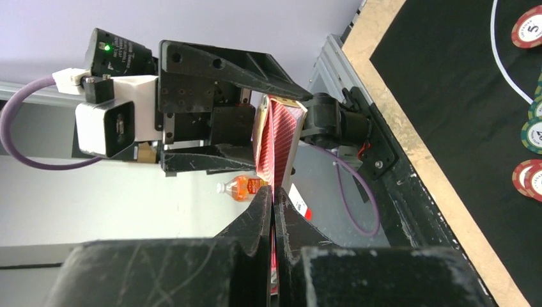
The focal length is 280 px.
Give the depth of the spot at (33, 288) relative to the camera. Tell me briefly.
=> 2.17 metres, roughly.
Check the photo: how much farther is the spot at (48, 200) than the spot at (388, 185)? Tell me briefly.
=> By about 1.86 metres.
Work out which of the spot at (150, 195) and the spot at (238, 96) is closer to the camera. Tell me briefly.
=> The spot at (238, 96) is nearer the lens.
